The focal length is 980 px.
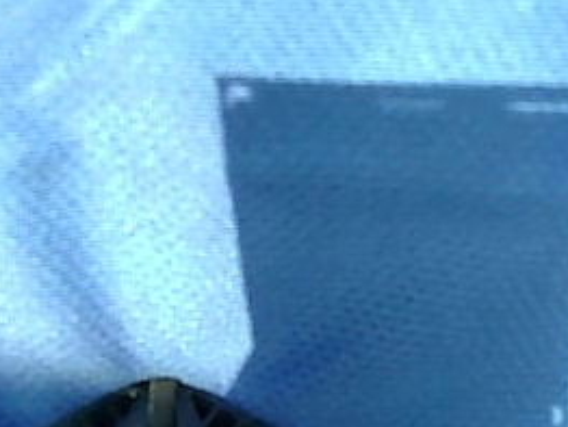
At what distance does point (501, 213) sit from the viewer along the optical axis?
0.13m

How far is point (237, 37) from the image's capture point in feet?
0.39

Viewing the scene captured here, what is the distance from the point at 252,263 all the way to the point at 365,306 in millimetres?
16

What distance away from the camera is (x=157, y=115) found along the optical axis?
0.390ft

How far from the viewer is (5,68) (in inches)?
4.56

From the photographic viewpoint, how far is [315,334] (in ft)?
0.41

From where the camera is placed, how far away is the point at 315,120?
0.12m

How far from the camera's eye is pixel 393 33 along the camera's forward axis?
12.0cm

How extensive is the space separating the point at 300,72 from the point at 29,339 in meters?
0.05

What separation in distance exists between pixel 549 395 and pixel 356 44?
0.05 m

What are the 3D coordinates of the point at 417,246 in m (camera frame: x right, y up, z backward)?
(0.017, -0.004, -0.125)

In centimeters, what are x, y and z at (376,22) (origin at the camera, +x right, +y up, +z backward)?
(1.1, 2.3, -12.0)

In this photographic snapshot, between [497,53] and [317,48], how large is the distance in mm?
22

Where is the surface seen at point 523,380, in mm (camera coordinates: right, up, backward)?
(32, -22, -131)

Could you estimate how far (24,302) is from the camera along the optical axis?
0.397ft

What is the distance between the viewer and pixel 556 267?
0.13m

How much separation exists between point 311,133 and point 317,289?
20 millimetres
